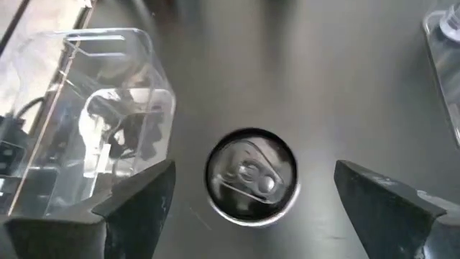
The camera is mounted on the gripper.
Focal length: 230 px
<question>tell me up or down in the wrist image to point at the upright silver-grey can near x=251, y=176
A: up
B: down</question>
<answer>B</answer>
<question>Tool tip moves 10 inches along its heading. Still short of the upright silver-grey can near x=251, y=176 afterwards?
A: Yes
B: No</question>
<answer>B</answer>
